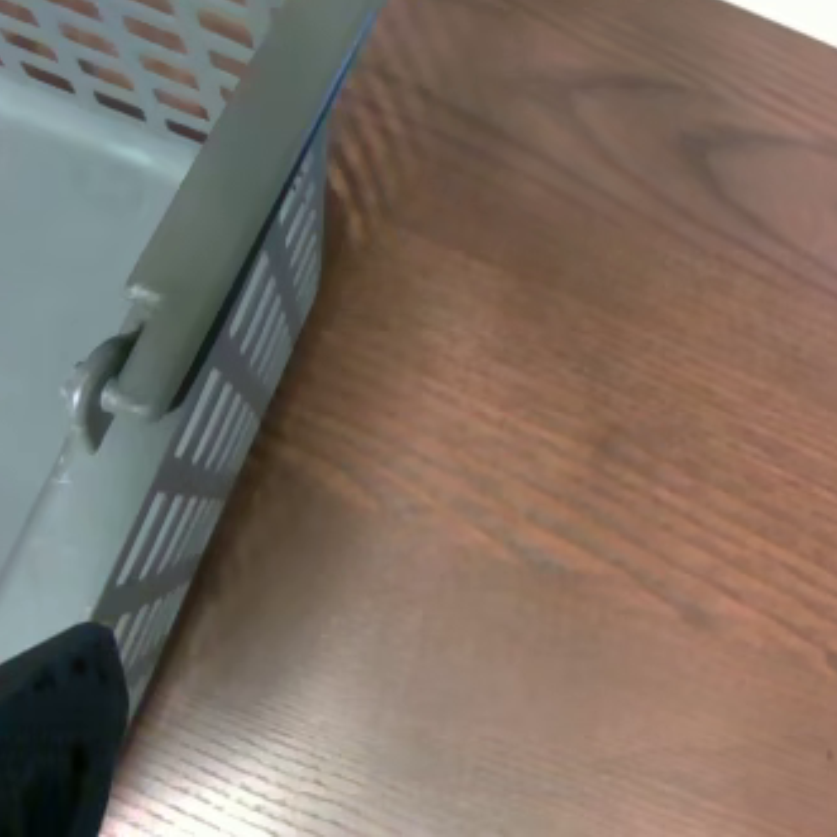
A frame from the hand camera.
(1) How far ahead of the fingertips, in the direction they point, is the basket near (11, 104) in metres? Reply in plain English.
Solution: Looking down the gripper's axis, the fingertips are behind the basket by 0.355 m.
(2) Please give the horizontal and the vertical move that line up the jaws with the basket. Answer in metres. Reply in plain English.
Solution: The horizontal and vertical correction to target the basket is 0.250 m left and 0.018 m up.
